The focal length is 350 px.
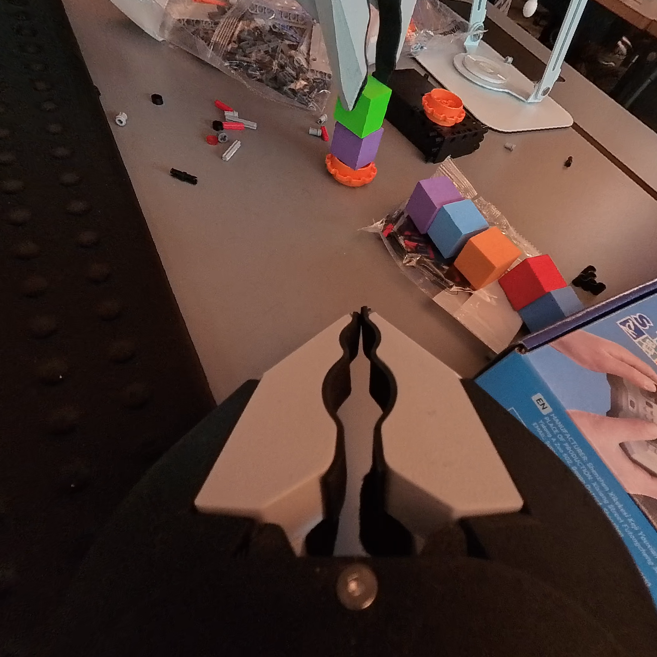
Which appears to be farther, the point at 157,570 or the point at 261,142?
the point at 261,142

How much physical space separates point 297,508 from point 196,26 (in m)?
0.415

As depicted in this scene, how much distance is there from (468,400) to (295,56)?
0.369m

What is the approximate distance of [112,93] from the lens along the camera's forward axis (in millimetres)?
284

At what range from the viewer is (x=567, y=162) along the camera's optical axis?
363 millimetres

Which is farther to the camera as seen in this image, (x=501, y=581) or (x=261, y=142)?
(x=261, y=142)

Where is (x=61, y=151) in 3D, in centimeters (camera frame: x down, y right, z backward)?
(-9.4, -14.1, -20.9)

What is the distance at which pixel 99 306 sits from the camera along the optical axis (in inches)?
6.34

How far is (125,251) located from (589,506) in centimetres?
20.2

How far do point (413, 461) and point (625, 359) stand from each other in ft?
0.469

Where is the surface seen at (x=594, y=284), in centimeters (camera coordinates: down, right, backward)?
(-3.3, 21.0, -25.3)

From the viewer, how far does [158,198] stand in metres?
0.234

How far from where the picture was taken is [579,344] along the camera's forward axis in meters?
0.146

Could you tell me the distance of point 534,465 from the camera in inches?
2.60

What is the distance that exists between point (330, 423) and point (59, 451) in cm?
10.6

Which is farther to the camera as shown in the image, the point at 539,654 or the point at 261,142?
the point at 261,142

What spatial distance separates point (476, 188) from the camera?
0.308 metres

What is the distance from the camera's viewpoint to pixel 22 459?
4.93 inches

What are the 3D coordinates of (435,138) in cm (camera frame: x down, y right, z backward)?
(-16.4, 9.6, -30.2)

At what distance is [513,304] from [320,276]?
0.429 feet

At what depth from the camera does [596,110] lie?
18.56 inches
